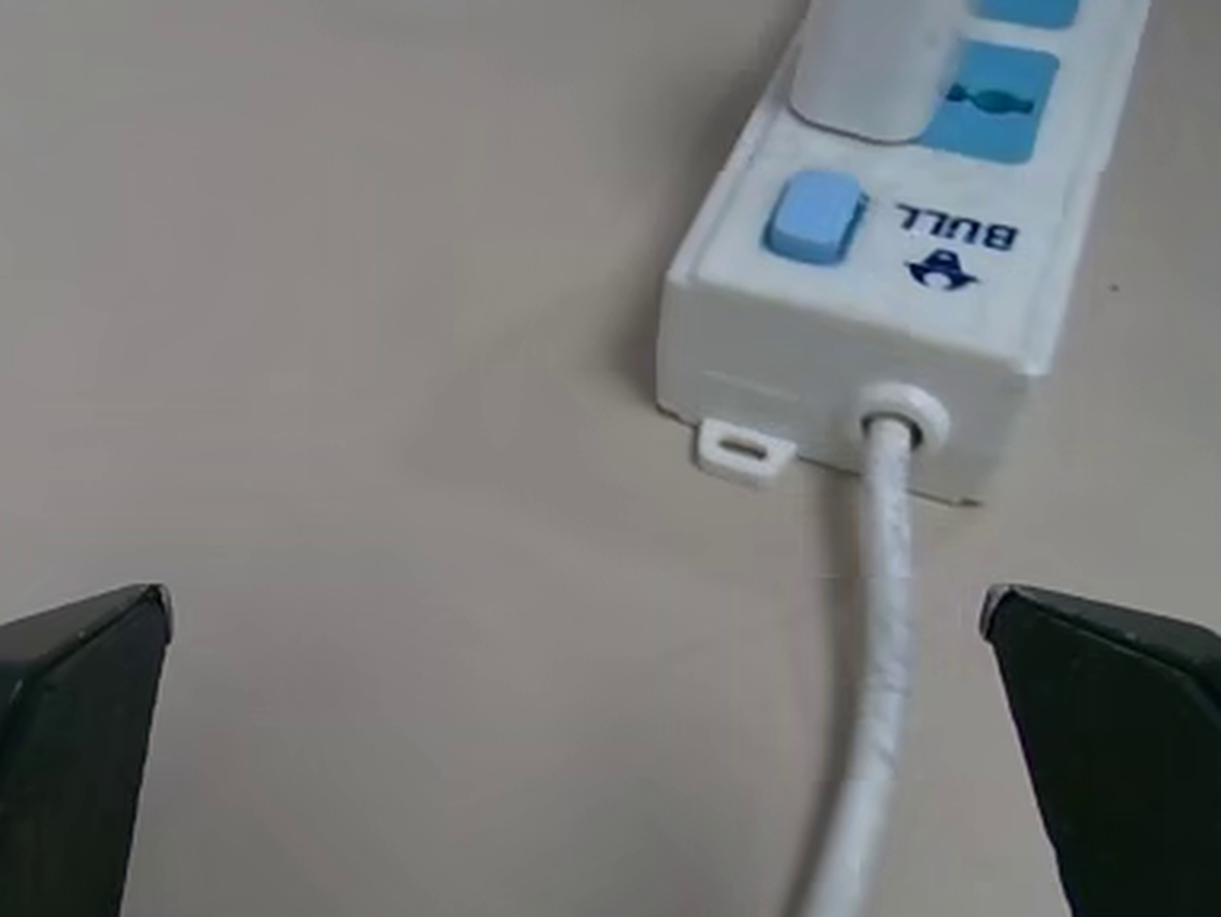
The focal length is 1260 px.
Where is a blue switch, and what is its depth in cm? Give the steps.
Pixel: (816, 217)
Opposite edges: (778, 203), (853, 228)
Span in the image = √((853 - 778)² + (228 - 203)²) = 79 px
Actual span ≈ 1.2 cm
Depth = focal length × actual span / span in the image = 1260 × 1.2 / 79 = 19.1 cm
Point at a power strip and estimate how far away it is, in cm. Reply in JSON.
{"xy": [851, 280], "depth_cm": 18.5}
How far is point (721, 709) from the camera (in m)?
0.182
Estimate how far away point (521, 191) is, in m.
0.252
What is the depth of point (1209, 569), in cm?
19.1
